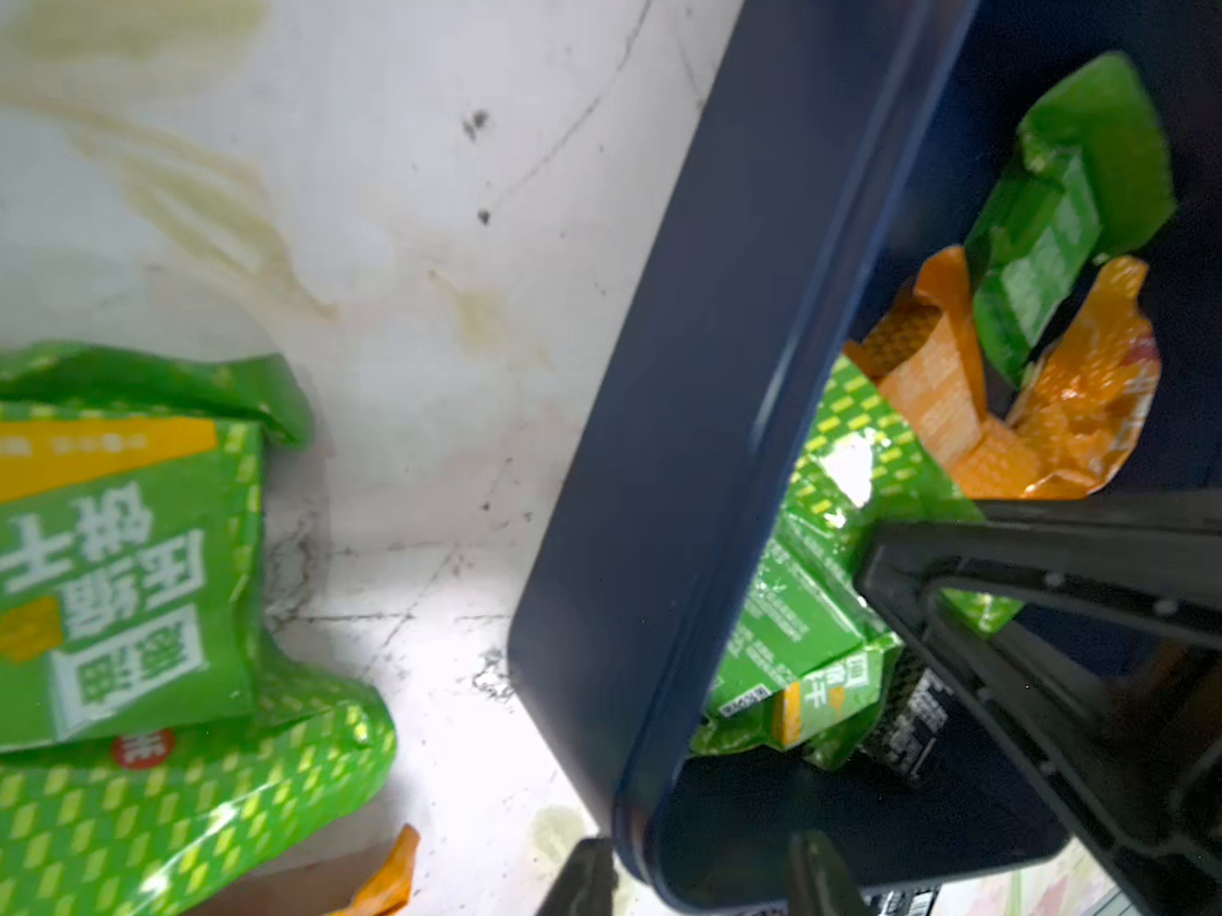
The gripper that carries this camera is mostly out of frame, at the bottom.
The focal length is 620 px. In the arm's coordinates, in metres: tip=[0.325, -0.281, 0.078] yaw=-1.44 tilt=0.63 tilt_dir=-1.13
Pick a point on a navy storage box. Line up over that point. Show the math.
Navy storage box: pixel (877, 84)
Spot straight below the gripper: (547, 686)
Offset right in the picture ~ 0.033 m
Offset up in the picture ~ 0.106 m
Picture right, in the arm's axes = (cos(yaw), sin(yaw)) = (cos(-1.44), sin(-1.44)) = (0.130, -0.991)
Picture up, in the arm's axes = (-sin(yaw), cos(yaw)) = (0.991, 0.130)
Move = offset right * picture right + offset up * picture up = 0.033 * (0.130, -0.991) + 0.106 * (0.991, 0.130) = (0.109, -0.019) m
Goal = tip + move = (0.325, -0.281) + (0.109, -0.019) = (0.434, -0.300) m
Distance to move = sqrt(0.109**2 + (-0.019)**2) = 0.111 m
Already lined up (within 0.02 m)? 0.111 >= 0.02, so no
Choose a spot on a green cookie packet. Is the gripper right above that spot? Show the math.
Green cookie packet: pixel (6, 868)
Spot straight below the gripper: (547, 686)
Offset right in the picture ~ -0.080 m
Offset up in the picture ~ 0.013 m (measured parallel to the ground, though from here the point appears below the landing spot)
Picture right, in the arm's axes = (cos(yaw), sin(yaw)) = (cos(-1.44), sin(-1.44)) = (0.130, -0.991)
Picture up, in the arm's axes = (-sin(yaw), cos(yaw)) = (0.991, 0.130)
Move = offset right * picture right + offset up * picture up = -0.080 * (0.130, -0.991) + 0.013 * (0.991, 0.130) = (0.002, 0.081) m
Goal = tip + move = (0.325, -0.281) + (0.002, 0.081) = (0.327, -0.200) m
Distance to move = sqrt(0.002**2 + 0.081**2) = 0.081 m
Lined up (within 0.02 m)? 0.081 >= 0.02, so no
